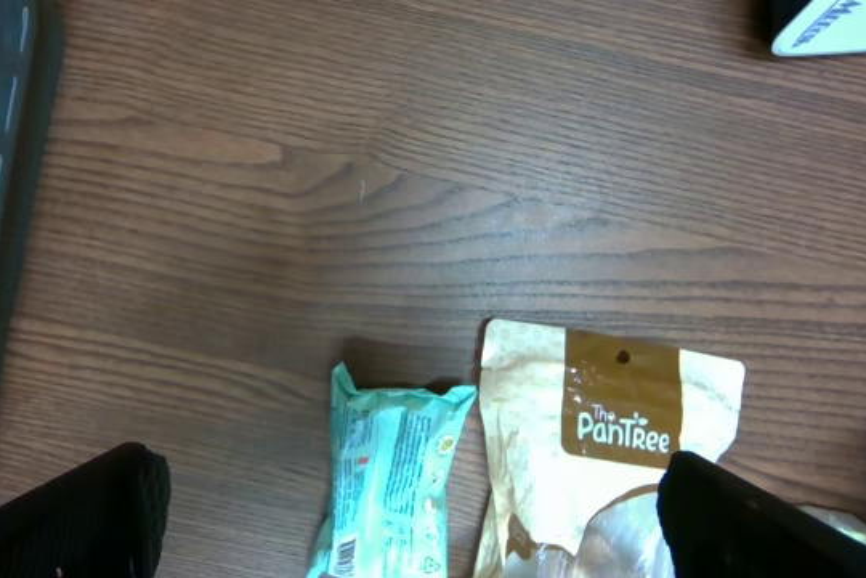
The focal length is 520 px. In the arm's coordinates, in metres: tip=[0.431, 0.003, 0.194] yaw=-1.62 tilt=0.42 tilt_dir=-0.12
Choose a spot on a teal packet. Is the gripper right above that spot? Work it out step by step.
Teal packet: at (395, 426)
Going straight down, the gripper lands at: (395, 336)
Offset right in the image ≈ 0.000 m
Offset up in the image ≈ -0.042 m
Image right, in the arm's axes = (cos(yaw), sin(yaw)) = (cos(-1.62), sin(-1.62)) = (-0.049, -0.999)
Image up, in the arm's axes = (-sin(yaw), cos(yaw)) = (0.999, -0.049)
Move = offset right × image right + offset up × image up = 0.000 × (-0.049, -0.999) + (-0.042) × (0.999, -0.049) = (-0.042, 0.002) m
Goal = tip + move = (0.431, 0.003) + (-0.042, 0.002) = (0.389, 0.005) m
Distance to move = √((-0.042)² + 0.002²) = 0.042 m
Lined up (within 0.02 m)? 0.042 ≥ 0.02, so no
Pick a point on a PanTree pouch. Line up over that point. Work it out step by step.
PanTree pouch: at (597, 402)
Going straight down, the gripper lands at: (395, 336)
Offset right in the image ≈ 0.107 m
Offset up in the image ≈ -0.030 m
Image right, in the arm's axes = (cos(yaw), sin(yaw)) = (cos(-1.62), sin(-1.62)) = (-0.049, -0.999)
Image up, in the arm's axes = (-sin(yaw), cos(yaw)) = (0.999, -0.049)
Move = offset right × image right + offset up × image up = 0.107 × (-0.049, -0.999) + (-0.030) × (0.999, -0.049) = (-0.035, -0.105) m
Goal = tip + move = (0.431, 0.003) + (-0.035, -0.105) = (0.396, -0.102) m
Distance to move = √((-0.035)² + (-0.105)²) = 0.111 m
Lined up before the move (within 0.02 m)? 0.111 ≥ 0.02, so no
